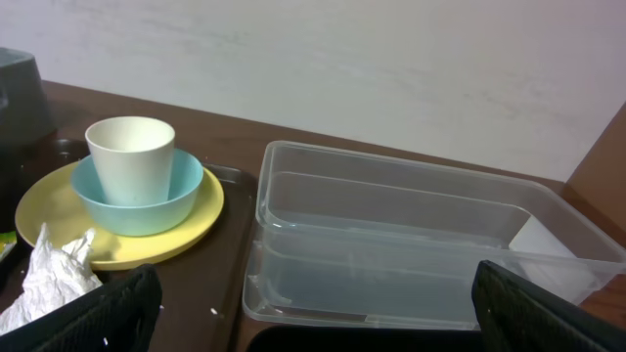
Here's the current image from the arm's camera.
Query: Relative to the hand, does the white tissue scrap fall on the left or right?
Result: left
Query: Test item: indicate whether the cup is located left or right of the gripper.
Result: left
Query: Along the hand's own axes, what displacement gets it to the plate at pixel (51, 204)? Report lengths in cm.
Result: left by 25.4; down by 8.3; forward by 19.3
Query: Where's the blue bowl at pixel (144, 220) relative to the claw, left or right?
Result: left
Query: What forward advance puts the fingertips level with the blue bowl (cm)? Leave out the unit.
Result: 17.4
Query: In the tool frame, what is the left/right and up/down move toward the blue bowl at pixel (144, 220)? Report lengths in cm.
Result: left by 15.4; down by 8.8
